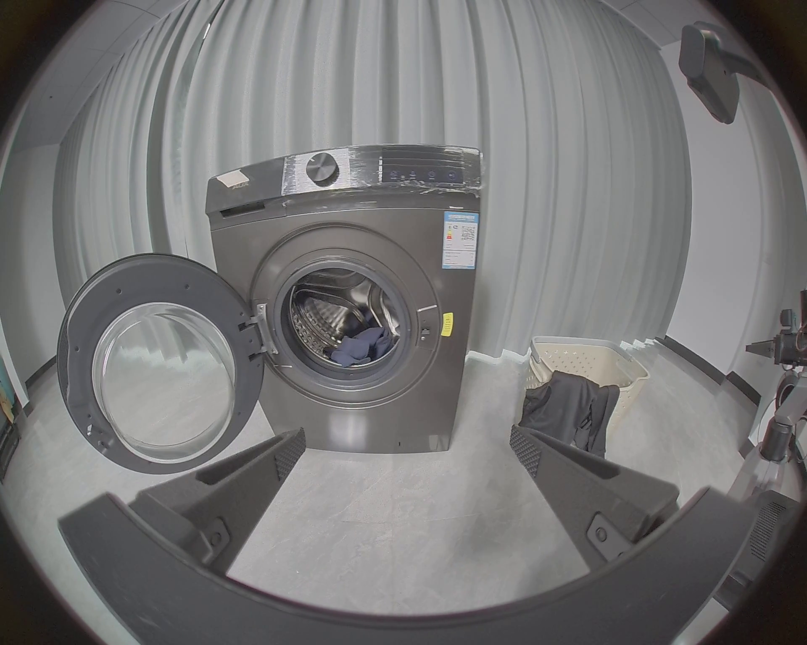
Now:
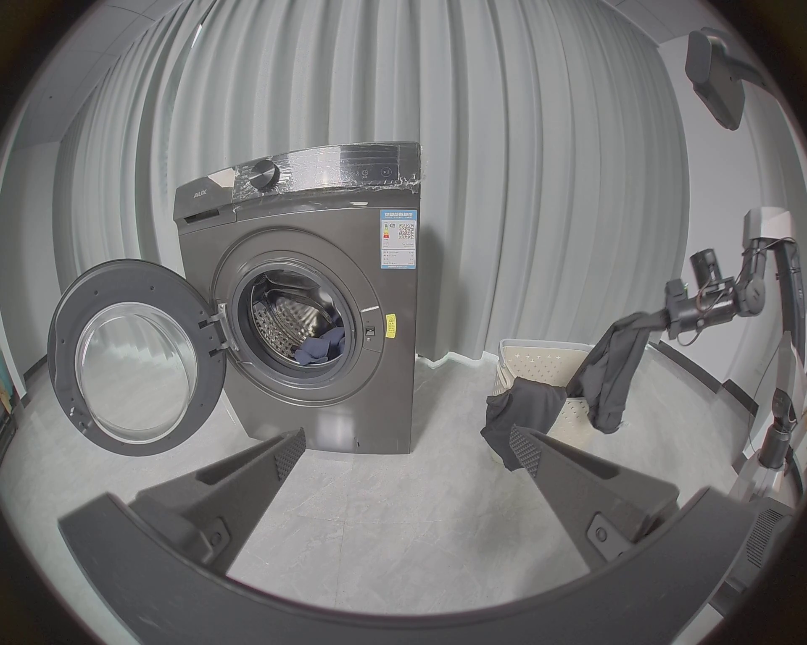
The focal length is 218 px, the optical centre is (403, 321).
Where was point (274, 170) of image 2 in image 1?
[334, 164]
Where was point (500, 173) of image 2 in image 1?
[521, 177]
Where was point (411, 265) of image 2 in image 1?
[471, 265]
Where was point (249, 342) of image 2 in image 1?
[289, 344]
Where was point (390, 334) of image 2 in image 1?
[445, 332]
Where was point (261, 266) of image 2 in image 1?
[313, 264]
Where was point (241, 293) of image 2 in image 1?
[286, 293]
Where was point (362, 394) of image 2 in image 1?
[410, 393]
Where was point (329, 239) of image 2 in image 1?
[391, 238]
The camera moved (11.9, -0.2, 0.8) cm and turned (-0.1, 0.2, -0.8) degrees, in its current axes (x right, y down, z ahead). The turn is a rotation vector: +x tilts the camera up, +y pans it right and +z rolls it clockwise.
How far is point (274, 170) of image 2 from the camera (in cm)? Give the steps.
In image 1: (334, 164)
Lens distortion: too large to triangulate
Estimated depth ≈ 31.6 cm
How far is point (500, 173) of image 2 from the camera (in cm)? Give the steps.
In image 1: (521, 177)
Lens distortion: too large to triangulate
Estimated depth ≈ 78.6 cm
